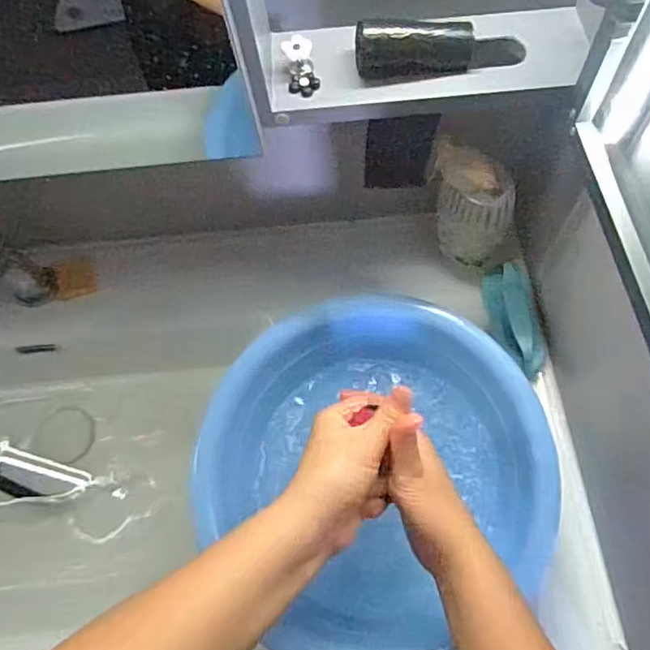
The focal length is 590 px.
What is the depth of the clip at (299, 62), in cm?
44.3
